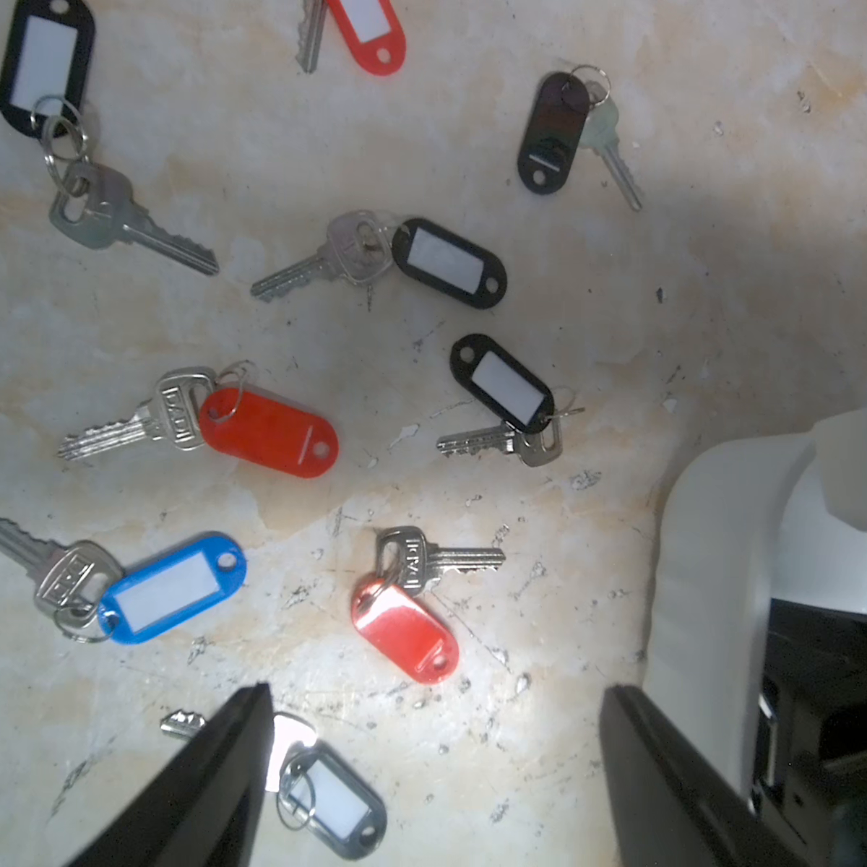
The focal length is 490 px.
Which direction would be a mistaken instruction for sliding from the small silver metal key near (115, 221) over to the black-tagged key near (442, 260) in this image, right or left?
Left.
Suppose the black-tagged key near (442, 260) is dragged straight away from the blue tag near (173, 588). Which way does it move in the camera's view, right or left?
Right.
